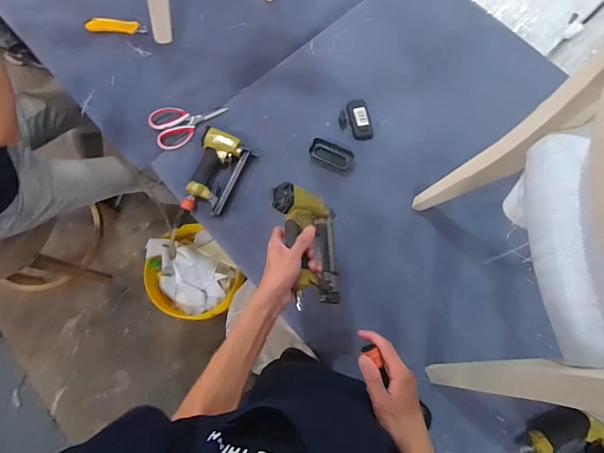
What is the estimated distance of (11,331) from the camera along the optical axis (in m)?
1.602

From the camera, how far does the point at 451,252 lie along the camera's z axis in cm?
84.3

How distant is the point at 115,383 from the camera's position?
1.599 metres

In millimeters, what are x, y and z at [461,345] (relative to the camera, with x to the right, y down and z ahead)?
(361, 267, 796)

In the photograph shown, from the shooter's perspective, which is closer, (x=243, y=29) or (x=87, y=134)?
(x=243, y=29)

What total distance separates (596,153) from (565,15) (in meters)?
1.277

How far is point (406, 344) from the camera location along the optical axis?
772 millimetres

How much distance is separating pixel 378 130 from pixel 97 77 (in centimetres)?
76.4

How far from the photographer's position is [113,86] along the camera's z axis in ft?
3.169

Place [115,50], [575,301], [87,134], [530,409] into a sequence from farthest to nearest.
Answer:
[87,134], [115,50], [530,409], [575,301]

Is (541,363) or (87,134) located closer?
(541,363)

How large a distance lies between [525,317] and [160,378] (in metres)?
1.479

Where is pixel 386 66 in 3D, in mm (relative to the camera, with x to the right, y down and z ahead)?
(230, -434, 969)

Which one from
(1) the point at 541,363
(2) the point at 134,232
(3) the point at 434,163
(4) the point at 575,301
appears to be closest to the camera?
(4) the point at 575,301

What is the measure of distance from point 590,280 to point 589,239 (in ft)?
0.147

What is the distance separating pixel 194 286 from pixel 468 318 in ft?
2.949

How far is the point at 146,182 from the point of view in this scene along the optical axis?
1177 mm

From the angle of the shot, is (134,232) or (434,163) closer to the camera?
(434,163)

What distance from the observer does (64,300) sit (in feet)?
5.305

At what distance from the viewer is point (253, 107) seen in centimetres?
96.1

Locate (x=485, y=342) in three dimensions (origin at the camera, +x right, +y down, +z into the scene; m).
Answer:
(0.409, 0.259, 0.786)

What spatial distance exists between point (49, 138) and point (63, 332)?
877 millimetres

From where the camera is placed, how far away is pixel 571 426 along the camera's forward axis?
0.730 metres
